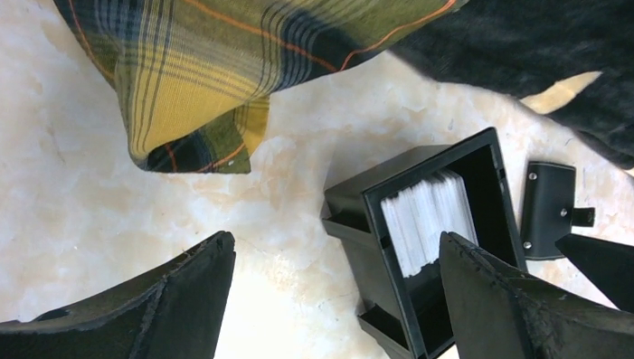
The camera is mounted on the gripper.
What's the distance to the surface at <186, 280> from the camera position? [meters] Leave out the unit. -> 0.102
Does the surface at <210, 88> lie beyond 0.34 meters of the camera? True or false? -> False.
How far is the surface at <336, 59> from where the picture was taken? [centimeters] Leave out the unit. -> 18.8
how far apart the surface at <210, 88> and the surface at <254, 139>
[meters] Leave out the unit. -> 0.115
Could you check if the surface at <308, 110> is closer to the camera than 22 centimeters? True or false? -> False.
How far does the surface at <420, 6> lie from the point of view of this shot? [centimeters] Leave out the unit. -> 14.8
